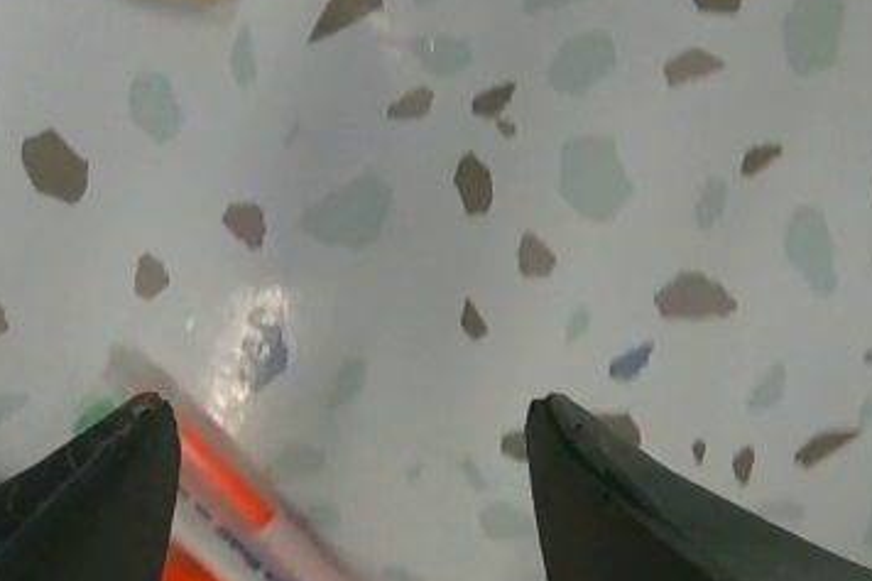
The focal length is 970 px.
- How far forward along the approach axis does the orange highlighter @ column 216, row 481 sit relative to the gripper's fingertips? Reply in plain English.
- 2.8 cm in the pointing direction.
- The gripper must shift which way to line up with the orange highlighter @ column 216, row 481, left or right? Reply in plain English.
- Pretty sure it's left.
